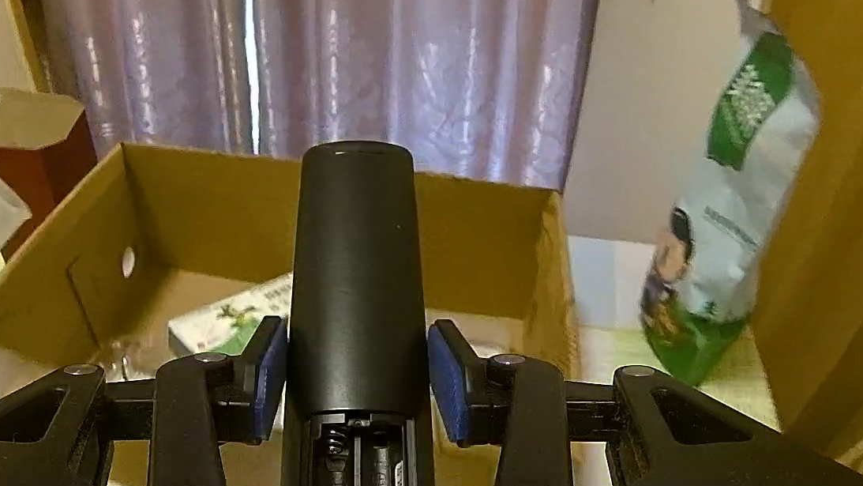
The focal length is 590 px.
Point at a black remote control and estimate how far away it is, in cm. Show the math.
Pixel: (357, 277)
Edges: (290, 319), (425, 319)
Size in pixels = 425 - 290 = 135 px
Real size ≈ 3.4 cm
Depth = focal length × real size / size in pixels = 590 × 3.4 / 135 = 14.9 cm
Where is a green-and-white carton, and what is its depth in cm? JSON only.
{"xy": [235, 315], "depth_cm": 40.4}
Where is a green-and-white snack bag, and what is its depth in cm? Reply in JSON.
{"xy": [733, 197], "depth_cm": 32.4}
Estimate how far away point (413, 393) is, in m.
0.130
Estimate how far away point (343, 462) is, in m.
0.120
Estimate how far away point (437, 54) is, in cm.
137.0
